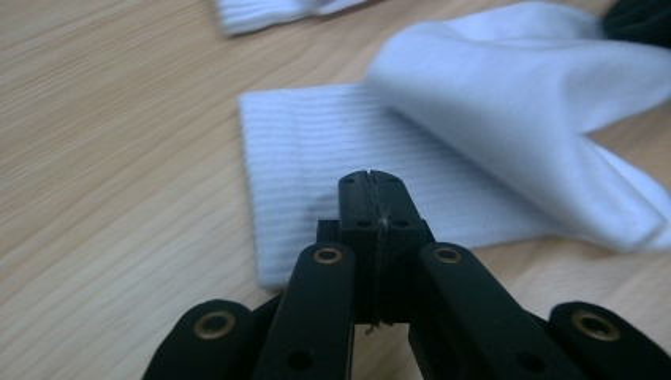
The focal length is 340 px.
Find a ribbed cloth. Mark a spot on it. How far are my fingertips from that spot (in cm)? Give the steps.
Where the fingertips would meet: at (364, 213), depth ≈ 11.4 cm
Ribbed cloth: at (485, 91), depth ≈ 10.7 cm
Forward = object depth − fingertip depth = 10.7 − 11.4 = -0.7 cm
Right of the fingertips ≈ 3.7 cm
Down from the fingertips ≈ -3.8 cm
Total distance = √(forward² + right² + down²) = √((-0.7)² + 3.7² + (-3.8)²) = 5.3 cm
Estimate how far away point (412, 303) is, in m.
0.079
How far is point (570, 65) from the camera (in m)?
0.093
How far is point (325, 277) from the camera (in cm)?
6.5
